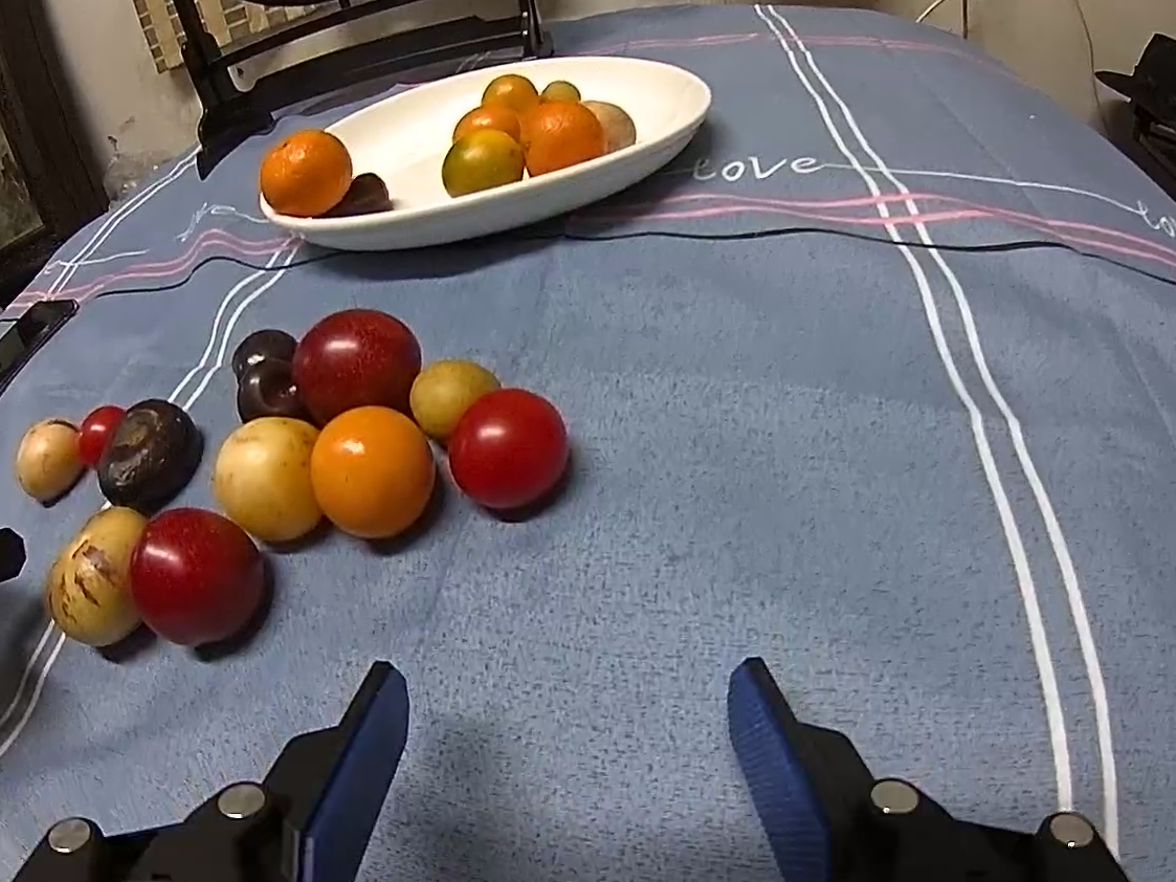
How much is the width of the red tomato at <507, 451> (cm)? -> The red tomato at <507, 451>: about 2.9 cm.
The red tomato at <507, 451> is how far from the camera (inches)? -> Around 6.3 in.
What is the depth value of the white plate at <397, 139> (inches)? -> 14.7 in or so.
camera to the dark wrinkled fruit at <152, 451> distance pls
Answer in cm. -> The camera is 19.8 cm from the dark wrinkled fruit at <152, 451>.
